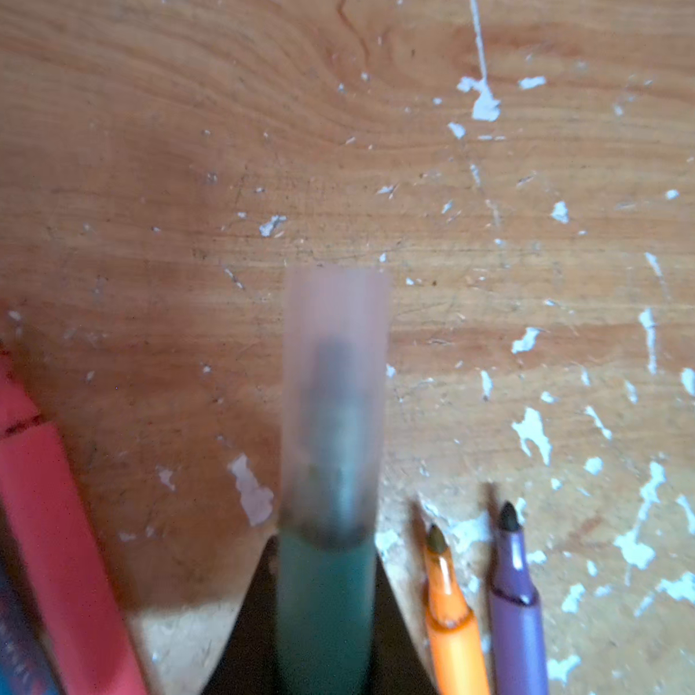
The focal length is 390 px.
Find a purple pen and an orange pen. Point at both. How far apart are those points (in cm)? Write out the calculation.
Purple pen: pixel (515, 597), depth ≈ 12.2 cm
Orange pen: pixel (453, 624), depth ≈ 11.5 cm
Offset in the image plane ≈ 2.2 cm
Depth offset = 12.2 - 11.5 = 0.7 cm
Distance = √(offset in the image plane² + depth offset²) = √(2.2² + 0.7²) = 2.3 cm
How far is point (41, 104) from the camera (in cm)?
10.6
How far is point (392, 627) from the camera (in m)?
0.064
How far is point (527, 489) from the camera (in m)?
0.134
